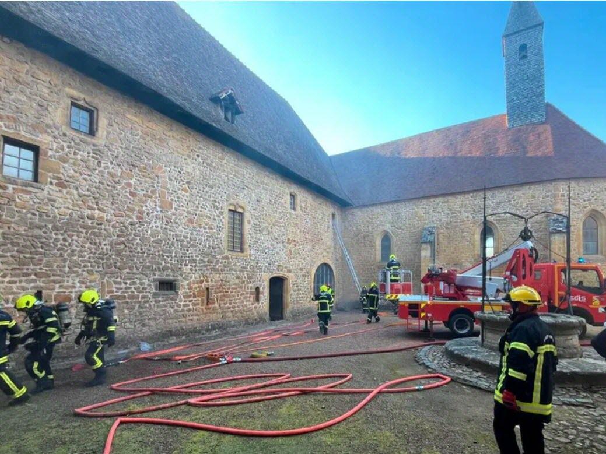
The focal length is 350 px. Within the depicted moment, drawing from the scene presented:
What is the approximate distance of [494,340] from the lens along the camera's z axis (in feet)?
21.5

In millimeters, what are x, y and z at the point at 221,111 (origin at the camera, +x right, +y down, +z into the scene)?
(-2976, -4239, 12867)

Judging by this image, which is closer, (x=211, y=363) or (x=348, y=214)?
(x=211, y=363)

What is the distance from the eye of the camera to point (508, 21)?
69.4 feet

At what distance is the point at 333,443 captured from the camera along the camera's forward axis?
3.55 meters

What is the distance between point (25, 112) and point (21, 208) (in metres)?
1.98

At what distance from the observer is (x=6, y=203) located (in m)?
6.76

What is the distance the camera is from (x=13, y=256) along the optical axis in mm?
6777

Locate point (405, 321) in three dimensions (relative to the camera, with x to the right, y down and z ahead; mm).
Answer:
(3976, 3660, 13578)

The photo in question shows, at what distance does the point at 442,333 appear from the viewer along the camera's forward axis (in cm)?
1059

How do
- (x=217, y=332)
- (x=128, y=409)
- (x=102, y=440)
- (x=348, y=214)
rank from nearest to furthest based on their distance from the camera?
1. (x=102, y=440)
2. (x=128, y=409)
3. (x=217, y=332)
4. (x=348, y=214)

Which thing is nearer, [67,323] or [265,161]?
[67,323]

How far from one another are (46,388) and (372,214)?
58.5ft

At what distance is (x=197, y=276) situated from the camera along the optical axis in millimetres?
10891

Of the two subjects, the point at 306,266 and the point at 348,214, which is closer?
the point at 306,266

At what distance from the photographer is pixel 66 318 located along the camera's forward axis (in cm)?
645

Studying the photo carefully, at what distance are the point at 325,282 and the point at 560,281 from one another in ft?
36.8

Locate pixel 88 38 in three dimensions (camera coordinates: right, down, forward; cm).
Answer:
(-521, -460, 854)

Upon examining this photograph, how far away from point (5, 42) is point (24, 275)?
182 inches

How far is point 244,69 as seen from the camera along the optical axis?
1809 centimetres

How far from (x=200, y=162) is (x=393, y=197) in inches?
486

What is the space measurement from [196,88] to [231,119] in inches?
62.0

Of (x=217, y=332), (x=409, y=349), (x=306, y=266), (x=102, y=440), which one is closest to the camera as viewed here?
(x=102, y=440)
